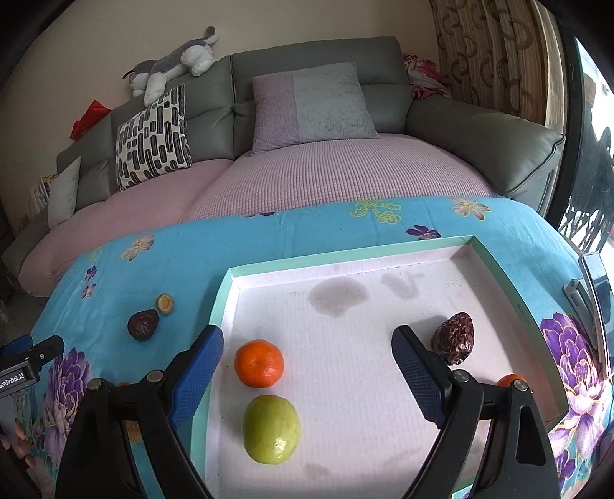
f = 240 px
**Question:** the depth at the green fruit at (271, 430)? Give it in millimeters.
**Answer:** It's about 116 millimeters away.

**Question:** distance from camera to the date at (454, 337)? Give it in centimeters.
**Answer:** The depth is 14.4 centimeters.

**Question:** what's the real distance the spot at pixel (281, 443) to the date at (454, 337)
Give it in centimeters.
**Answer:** I get 14.0 centimeters.

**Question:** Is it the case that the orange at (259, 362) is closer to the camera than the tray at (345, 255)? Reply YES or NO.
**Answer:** YES.

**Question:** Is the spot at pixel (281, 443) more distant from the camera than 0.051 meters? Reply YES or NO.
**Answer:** YES.

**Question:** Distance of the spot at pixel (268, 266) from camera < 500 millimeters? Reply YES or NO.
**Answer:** YES.

